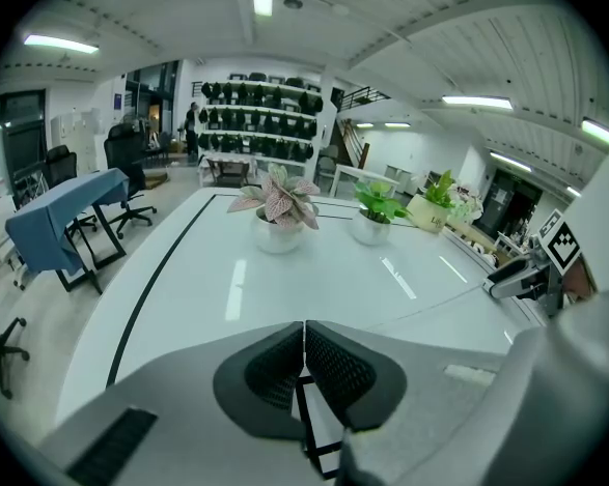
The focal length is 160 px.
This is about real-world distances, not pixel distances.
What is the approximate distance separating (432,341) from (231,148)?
310.3 cm

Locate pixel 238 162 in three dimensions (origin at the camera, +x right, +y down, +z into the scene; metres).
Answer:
(-0.862, -1.055, 1.815)

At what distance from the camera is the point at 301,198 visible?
0.161 meters

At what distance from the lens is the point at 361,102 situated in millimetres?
4412

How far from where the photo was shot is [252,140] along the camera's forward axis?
224.8 centimetres

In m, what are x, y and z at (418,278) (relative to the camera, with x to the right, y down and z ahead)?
(0.168, 0.052, 0.198)

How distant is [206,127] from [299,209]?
122.31 inches

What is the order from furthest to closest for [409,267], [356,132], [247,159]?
[356,132] > [247,159] > [409,267]

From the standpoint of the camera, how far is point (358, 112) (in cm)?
444.3

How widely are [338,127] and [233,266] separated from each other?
6.671 meters

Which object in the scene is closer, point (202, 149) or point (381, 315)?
point (381, 315)

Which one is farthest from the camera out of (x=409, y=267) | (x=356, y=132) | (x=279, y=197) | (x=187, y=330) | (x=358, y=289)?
(x=356, y=132)

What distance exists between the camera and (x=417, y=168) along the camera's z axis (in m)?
3.885

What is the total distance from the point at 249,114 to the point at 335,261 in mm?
2976

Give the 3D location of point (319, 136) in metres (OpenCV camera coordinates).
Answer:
(0.282, -2.066, 2.673)

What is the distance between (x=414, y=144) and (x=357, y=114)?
7.577 feet

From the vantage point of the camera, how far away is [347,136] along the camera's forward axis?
501.9cm

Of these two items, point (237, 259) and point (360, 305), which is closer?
point (360, 305)

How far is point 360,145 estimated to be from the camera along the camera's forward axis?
16.038 ft

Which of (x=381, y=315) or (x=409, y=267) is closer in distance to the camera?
(x=381, y=315)

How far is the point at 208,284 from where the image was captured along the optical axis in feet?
0.432

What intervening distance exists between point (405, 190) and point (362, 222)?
551.5 centimetres

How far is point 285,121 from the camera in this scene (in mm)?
2198
